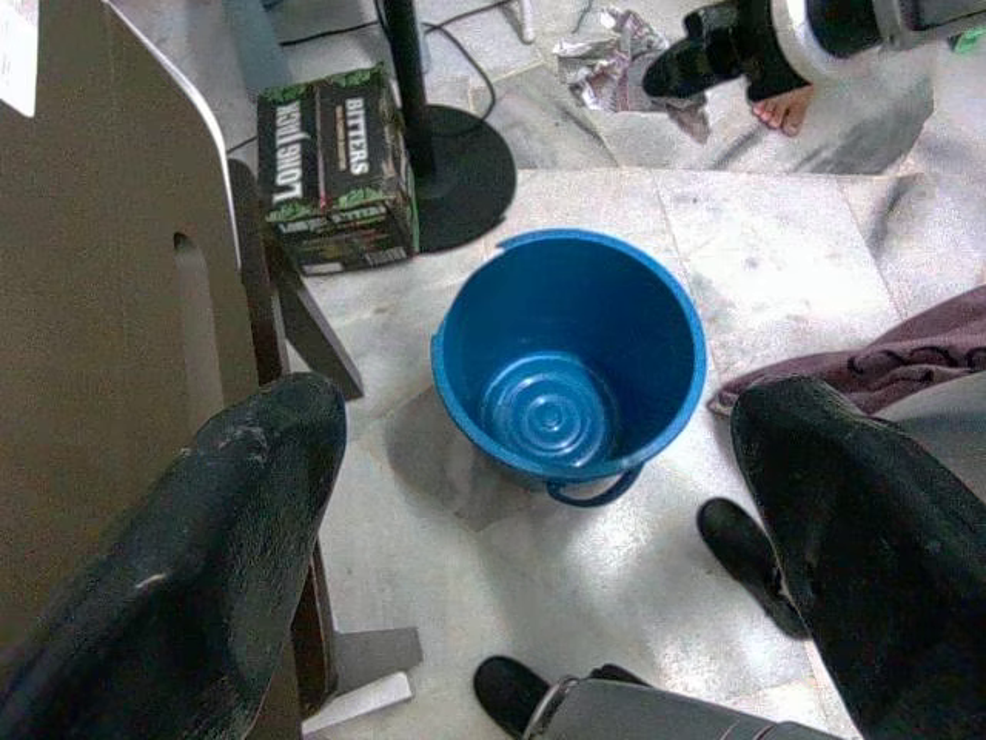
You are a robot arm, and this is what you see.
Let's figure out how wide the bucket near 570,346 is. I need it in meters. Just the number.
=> 0.263
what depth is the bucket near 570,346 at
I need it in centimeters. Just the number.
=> 82.6
